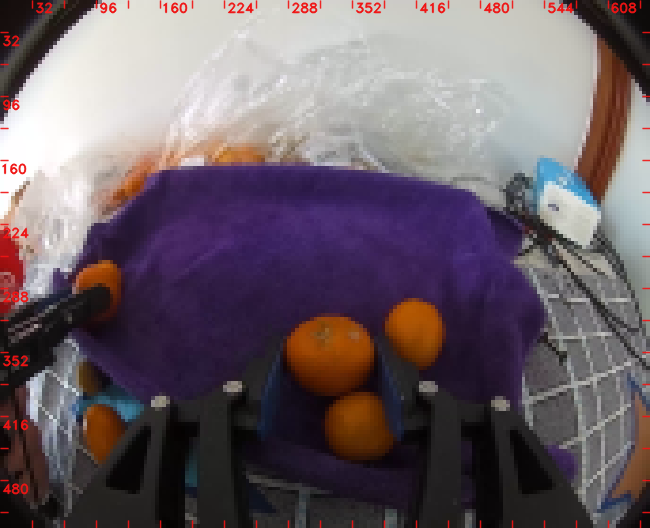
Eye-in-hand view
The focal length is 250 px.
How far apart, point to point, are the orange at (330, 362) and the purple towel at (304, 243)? My estimate is 4.4 inches.
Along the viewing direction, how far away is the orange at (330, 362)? Roughly 3.7 inches from the viewpoint.
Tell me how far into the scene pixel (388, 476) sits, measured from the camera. Pixel (388, 476) sits about 2.6 inches away.
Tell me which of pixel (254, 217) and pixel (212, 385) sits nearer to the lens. The nearer one is pixel (212, 385).
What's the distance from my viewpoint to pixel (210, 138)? It's roughly 10.2 inches from the lens.
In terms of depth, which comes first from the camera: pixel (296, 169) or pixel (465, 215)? Pixel (465, 215).
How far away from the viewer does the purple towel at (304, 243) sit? Somewhere near 7.3 inches.
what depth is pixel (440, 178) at Pixel (440, 178) sits about 9.5 inches away.
